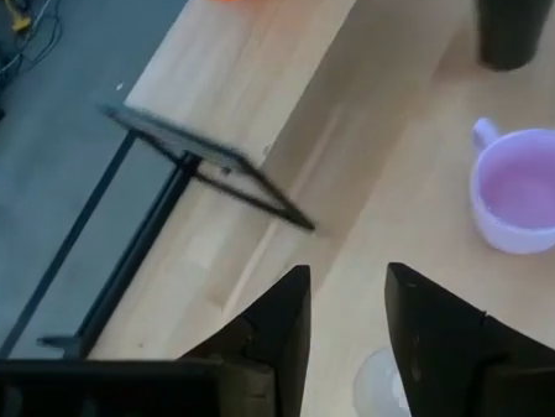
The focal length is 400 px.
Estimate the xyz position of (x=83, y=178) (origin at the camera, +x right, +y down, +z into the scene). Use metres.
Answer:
(-0.909, -0.138, 1.942)

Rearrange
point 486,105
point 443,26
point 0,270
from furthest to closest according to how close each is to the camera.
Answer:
point 0,270 > point 443,26 > point 486,105

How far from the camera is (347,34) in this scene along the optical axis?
540 mm

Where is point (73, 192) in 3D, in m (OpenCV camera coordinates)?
(-0.954, -0.074, 1.940)

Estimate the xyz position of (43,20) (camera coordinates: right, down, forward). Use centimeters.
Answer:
(-145.6, -117.4, 261.1)

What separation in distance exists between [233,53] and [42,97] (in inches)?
92.31

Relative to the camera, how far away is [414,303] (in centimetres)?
8.0

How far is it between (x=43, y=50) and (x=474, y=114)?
108.29 inches

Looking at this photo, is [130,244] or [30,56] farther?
[30,56]

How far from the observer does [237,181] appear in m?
0.53

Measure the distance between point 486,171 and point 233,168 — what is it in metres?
0.22

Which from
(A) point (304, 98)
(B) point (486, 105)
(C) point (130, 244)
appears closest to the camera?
(A) point (304, 98)

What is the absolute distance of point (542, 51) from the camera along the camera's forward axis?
42.1cm

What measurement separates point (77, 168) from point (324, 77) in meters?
1.78

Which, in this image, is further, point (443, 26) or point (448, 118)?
point (443, 26)

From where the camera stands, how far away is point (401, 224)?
42.2 centimetres

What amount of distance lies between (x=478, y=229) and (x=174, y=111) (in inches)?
12.61

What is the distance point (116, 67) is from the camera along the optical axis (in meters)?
2.13

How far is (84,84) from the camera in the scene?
86.40 inches

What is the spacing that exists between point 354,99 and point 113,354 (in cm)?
44.4

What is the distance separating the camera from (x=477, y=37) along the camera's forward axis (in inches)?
16.46

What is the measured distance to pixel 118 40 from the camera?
86.96 inches

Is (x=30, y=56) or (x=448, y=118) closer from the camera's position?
(x=448, y=118)
